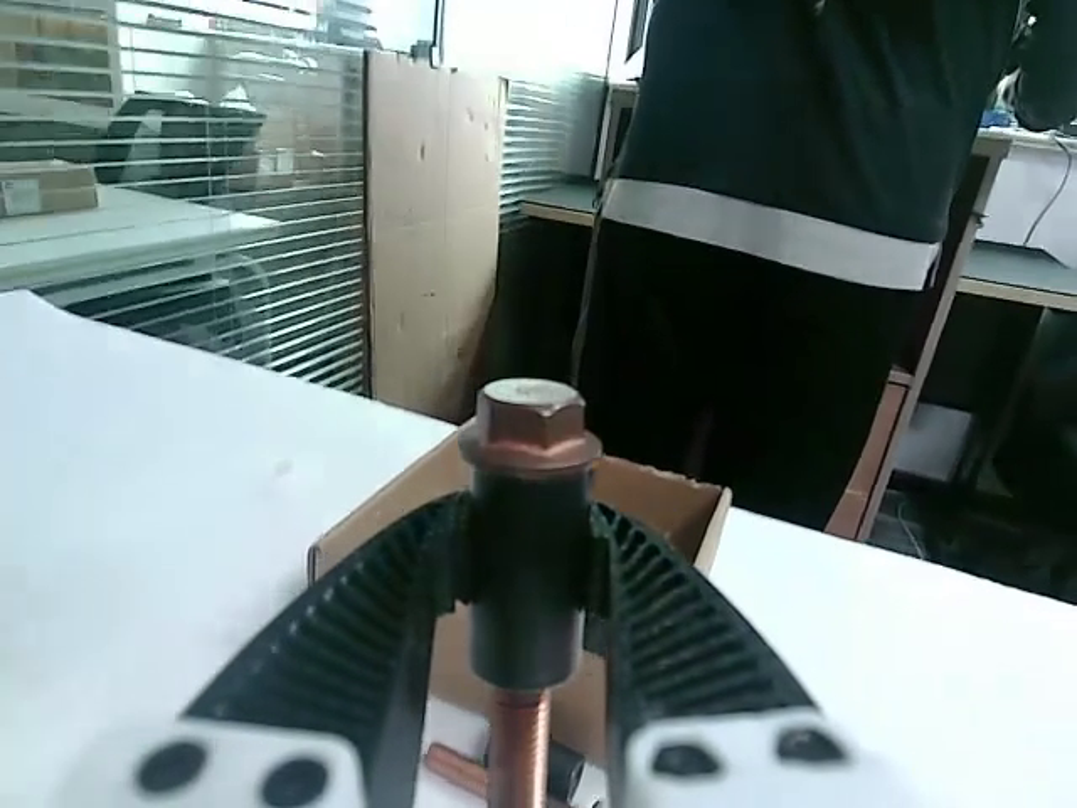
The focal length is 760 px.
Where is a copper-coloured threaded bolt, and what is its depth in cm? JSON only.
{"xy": [522, 714], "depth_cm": 13.9}
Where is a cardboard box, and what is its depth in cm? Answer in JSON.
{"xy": [46, 186], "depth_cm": 80.8}
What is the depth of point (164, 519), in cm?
42.8
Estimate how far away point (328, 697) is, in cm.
8.7
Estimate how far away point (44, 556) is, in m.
0.384
